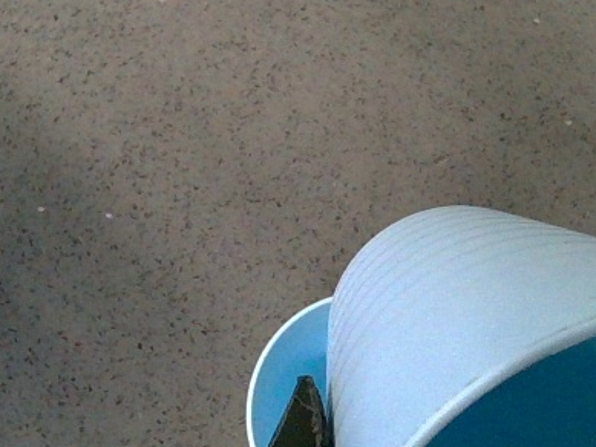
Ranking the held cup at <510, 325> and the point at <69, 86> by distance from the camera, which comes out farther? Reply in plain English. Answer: Of the pair the held cup at <510, 325> and the point at <69, 86>, the one farther out is the point at <69, 86>.
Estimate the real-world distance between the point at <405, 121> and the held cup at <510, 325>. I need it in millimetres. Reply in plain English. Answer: The point at <405, 121> and the held cup at <510, 325> sit about 249 millimetres from each other.
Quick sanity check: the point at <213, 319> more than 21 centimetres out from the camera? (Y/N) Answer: Y.
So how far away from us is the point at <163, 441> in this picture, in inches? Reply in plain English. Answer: The camera sees the point at <163, 441> at a depth of 10 inches.
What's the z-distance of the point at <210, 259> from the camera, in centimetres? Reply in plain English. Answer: From where the picture was taken, the point at <210, 259> is about 28 centimetres away.
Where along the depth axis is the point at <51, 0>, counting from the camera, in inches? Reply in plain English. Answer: From the lens, the point at <51, 0> is about 13 inches away.
